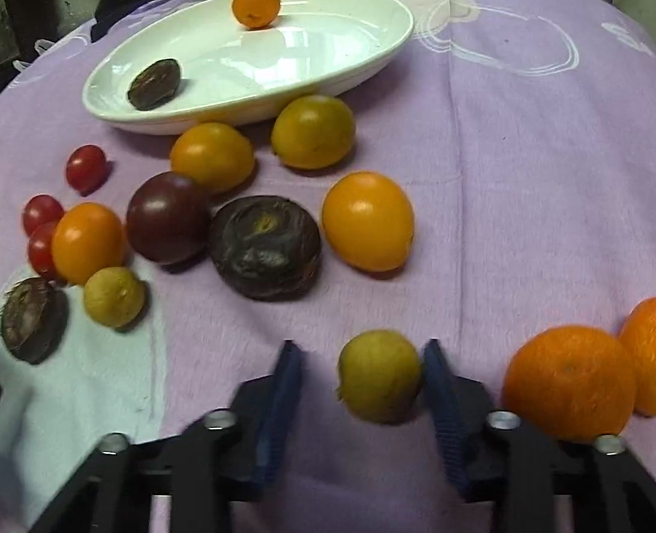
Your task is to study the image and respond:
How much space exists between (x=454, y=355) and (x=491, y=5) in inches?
14.32

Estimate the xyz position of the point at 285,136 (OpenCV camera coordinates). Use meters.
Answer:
(-0.020, -0.060, 0.165)

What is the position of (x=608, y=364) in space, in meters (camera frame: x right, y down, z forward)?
(0.078, 0.028, 0.079)

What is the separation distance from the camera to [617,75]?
20.8 centimetres

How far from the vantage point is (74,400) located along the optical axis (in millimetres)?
125

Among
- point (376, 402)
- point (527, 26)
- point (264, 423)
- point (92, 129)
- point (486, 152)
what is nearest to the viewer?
point (264, 423)

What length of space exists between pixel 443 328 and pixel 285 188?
9.9cm

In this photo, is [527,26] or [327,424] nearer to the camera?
[327,424]

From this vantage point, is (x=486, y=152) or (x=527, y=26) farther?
(x=527, y=26)

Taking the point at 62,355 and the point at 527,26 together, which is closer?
the point at 62,355

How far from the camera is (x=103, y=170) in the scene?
193 millimetres

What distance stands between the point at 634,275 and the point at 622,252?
0.041 ft

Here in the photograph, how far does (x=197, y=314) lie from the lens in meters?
0.142

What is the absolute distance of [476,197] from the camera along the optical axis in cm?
15.9

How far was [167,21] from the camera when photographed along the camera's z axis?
0.281 meters

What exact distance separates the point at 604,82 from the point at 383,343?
0.275m

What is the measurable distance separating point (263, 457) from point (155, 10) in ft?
1.931

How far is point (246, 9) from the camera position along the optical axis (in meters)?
0.269

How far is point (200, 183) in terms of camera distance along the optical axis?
0.480 feet

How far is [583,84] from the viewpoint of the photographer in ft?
0.659

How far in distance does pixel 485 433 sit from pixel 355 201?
0.289 feet

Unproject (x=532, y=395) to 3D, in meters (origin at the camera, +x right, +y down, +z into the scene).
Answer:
(0.057, 0.037, 0.088)

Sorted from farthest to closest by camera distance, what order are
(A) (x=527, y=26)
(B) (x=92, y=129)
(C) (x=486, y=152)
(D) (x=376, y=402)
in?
(A) (x=527, y=26) → (B) (x=92, y=129) → (C) (x=486, y=152) → (D) (x=376, y=402)
